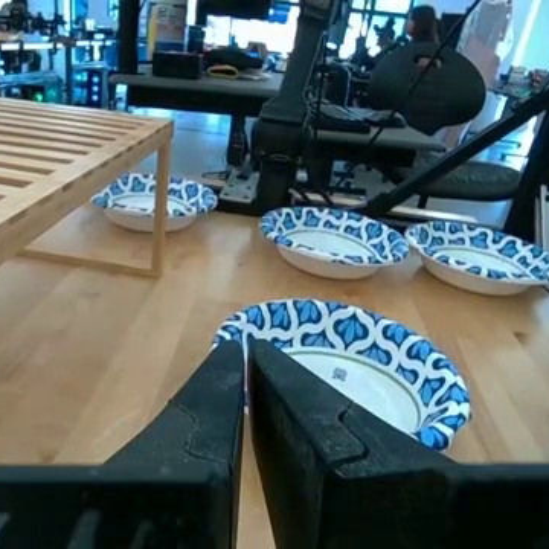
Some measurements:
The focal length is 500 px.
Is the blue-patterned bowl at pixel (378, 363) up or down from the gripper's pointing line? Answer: Down.
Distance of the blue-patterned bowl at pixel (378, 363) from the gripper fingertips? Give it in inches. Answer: 13.0 inches.
